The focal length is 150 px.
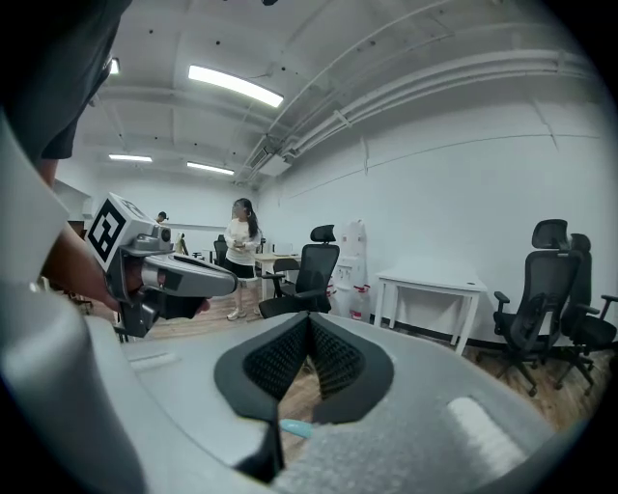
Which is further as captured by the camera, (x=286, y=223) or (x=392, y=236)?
(x=286, y=223)

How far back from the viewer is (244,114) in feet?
6.03

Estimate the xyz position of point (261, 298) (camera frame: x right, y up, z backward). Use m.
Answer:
(-0.827, -0.986, -2.397)

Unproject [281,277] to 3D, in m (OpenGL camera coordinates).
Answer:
(-0.264, -0.343, -1.394)

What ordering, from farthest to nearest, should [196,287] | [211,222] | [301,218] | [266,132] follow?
[211,222] → [301,218] → [266,132] → [196,287]

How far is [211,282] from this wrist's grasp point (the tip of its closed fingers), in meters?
0.10

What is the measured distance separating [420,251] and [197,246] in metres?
5.33

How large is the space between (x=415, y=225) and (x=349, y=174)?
47.79 inches

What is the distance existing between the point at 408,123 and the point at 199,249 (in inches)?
221.85

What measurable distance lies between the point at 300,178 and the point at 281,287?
229.8cm

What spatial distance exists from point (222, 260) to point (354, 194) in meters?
2.95

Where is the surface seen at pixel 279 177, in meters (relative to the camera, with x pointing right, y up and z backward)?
(-0.809, 1.836, -3.847)

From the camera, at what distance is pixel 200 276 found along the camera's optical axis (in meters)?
0.13

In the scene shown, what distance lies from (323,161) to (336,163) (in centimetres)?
34.4

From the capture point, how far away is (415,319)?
49.54 inches

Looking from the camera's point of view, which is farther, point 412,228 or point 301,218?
point 301,218

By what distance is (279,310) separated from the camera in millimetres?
1084

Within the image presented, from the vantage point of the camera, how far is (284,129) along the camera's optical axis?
2.42 meters

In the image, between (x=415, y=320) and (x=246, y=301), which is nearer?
(x=415, y=320)

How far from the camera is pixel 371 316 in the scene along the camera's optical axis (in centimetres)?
167.2

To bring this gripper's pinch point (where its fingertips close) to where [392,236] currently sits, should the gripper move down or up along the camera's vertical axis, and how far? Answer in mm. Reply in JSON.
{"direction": "up", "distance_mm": 117}

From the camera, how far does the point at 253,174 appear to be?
3.84m

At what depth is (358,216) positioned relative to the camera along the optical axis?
1.90 meters

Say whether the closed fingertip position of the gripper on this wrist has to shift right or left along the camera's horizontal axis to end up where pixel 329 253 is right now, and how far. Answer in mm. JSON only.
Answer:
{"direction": "right", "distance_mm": 194}

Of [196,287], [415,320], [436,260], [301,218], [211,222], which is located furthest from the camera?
[211,222]

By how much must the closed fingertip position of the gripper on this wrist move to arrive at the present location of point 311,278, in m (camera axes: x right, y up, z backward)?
(0.035, -0.284, -1.235)

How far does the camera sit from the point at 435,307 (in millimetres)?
1114
